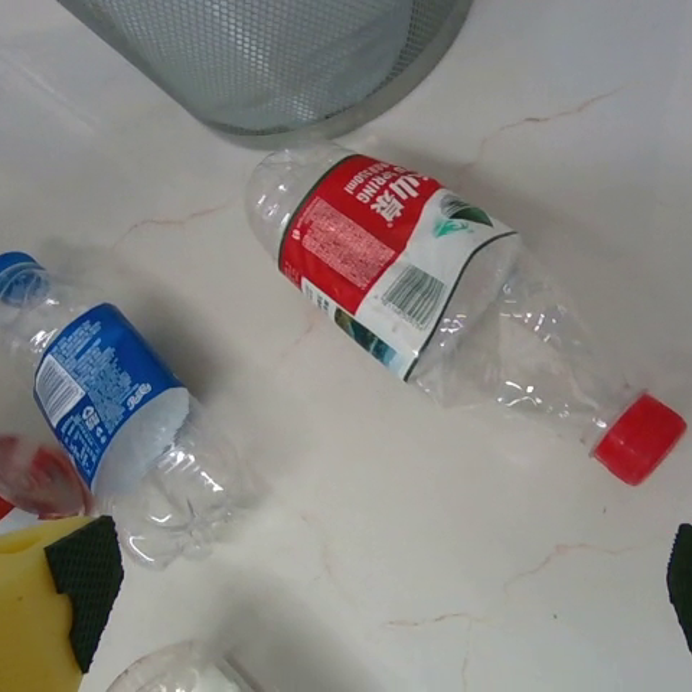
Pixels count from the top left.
Question: Would you say the red cap located at x=646, y=431 is closer to the viewer than the barcode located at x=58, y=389, or farther from the viewer?
Answer: closer

Question: Please state how far the barcode located at x=58, y=389 has to travel left/right, up/down and forward/back, in directions relative to the camera, to get to the red-and-white label located at x=378, y=245. No need to be exact.
Answer: 17 cm right, 7 cm up and 4 cm back

Question: Is the Euclidean distance from the gripper fingertips to the blue-labelled bottle at most 10 cm?
Answer: no

Question: Across the image, toward the red cap located at x=646, y=431, which way does the blue-labelled bottle need to go? Left or right?
Answer: right

Question: In the image, should the red-and-white label move up or down to reach the red cap located at x=646, y=431?
Answer: down

